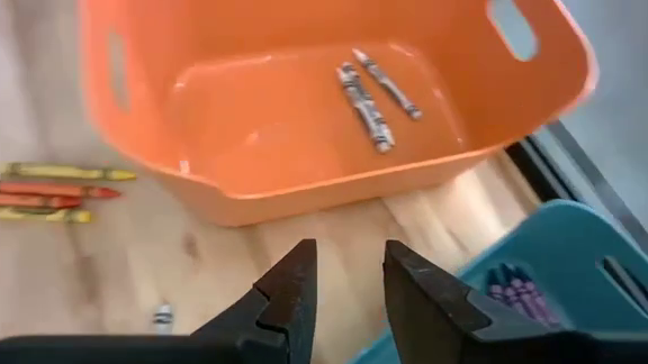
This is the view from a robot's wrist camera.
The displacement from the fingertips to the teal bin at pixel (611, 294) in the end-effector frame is 0.17 m to the right, 0.08 m down and 0.10 m forward.
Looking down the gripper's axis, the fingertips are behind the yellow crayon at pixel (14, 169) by 0.15 m.
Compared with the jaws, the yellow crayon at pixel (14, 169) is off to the left.
